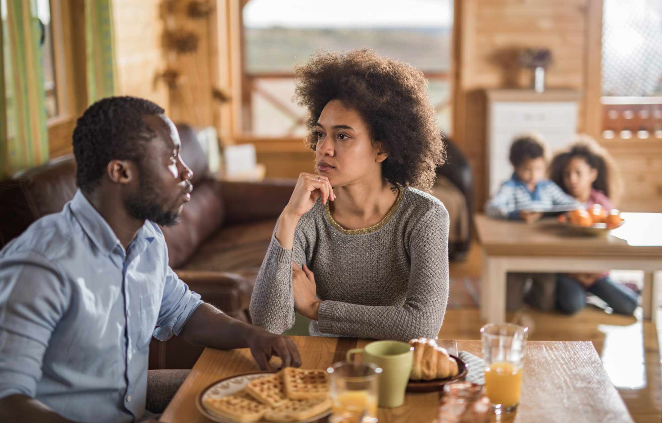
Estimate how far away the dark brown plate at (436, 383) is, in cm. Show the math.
Opposite edges: (407, 391), (461, 358)
Actual size ≈ 10.5 cm
Size in pixels = √((461 − 407)² + (391 − 358)²) = 63 px
Focal length ≈ 720 px
Depth = focal length × actual size ÷ size in pixels = 720 × 10.5 ÷ 63 = 120.0 cm
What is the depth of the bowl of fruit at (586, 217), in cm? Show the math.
Opposite edges: (562, 225), (620, 213)
Actual size ≈ 25.9 cm
Size in pixels = √((620 − 562)² + (225 − 213)²) = 59 px
Depth = focal length × actual size ÷ size in pixels = 720 × 25.9 ÷ 59 = 316.1 cm
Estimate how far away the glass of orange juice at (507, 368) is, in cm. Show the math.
Opposite edges: (504, 323), (504, 412)
Actual size ≈ 14.1 cm
Size in pixels = 412 − 323 = 89 px
Depth = focal length × actual size ÷ size in pixels = 720 × 14.1 ÷ 89 = 114.1 cm
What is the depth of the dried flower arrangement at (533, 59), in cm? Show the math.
Opposite edges: (518, 59), (552, 59)
Actual size ≈ 26.2 cm
Size in pixels = 552 − 518 = 34 px
Depth = focal length × actual size ÷ size in pixels = 720 × 26.2 ÷ 34 = 554.8 cm
